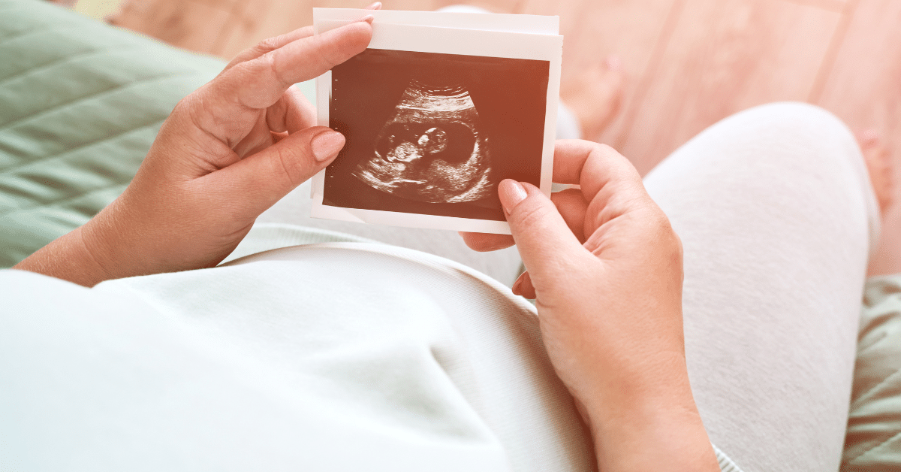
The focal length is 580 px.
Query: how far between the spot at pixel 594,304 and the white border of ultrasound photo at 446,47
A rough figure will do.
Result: Somewhere around 5 inches.
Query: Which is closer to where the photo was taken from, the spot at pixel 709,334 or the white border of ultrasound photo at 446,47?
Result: The white border of ultrasound photo at 446,47, I think.
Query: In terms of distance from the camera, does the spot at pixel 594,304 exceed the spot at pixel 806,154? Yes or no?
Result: No.
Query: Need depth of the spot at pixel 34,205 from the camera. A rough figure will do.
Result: It's 13 inches away.
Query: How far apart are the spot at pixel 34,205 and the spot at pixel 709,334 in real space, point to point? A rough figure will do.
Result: It comes to 15 inches.
